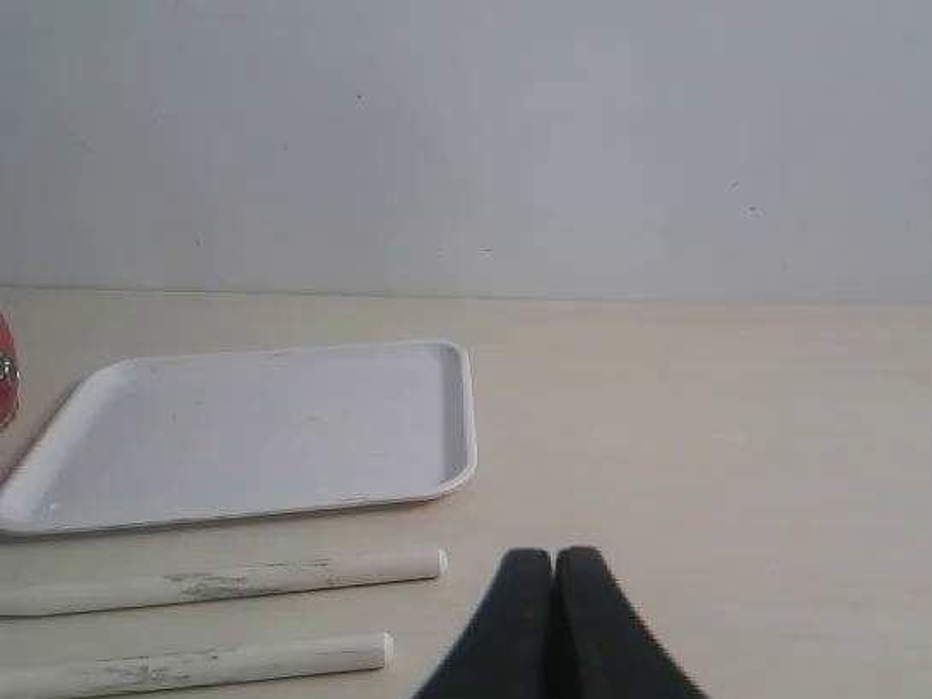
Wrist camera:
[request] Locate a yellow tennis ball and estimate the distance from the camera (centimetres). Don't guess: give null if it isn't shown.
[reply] null
